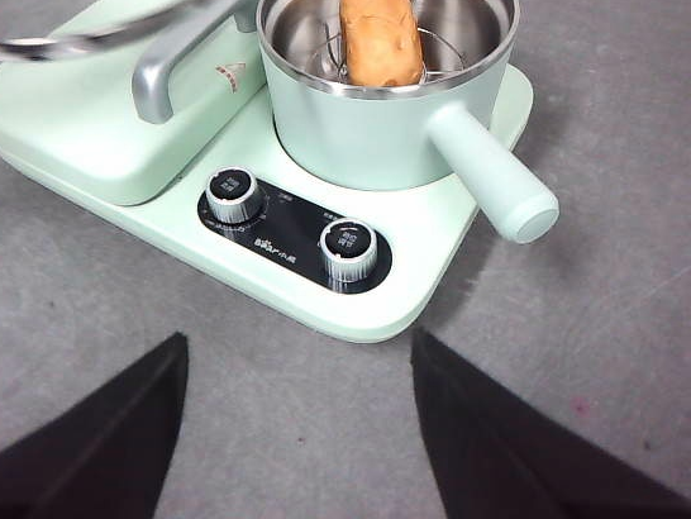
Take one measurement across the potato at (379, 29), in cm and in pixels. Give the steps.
Physical size: about 4.5 cm
Edge pixels: (344, 34), (416, 24)
Size in the image = sqrt((416 - 344)^2 + (34 - 24)^2) = 73 px
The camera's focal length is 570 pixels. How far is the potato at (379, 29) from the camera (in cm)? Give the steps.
Depth = focal length * physical size / size in the image = 570 * 4.5 / 73 = 35.1 cm
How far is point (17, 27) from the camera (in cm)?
61.3
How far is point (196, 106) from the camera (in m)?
0.391
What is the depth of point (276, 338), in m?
0.373
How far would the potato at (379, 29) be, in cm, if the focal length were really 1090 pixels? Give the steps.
Depth = focal length * physical size / size in the image = 1090 * 4.5 / 73 = 67.2 cm
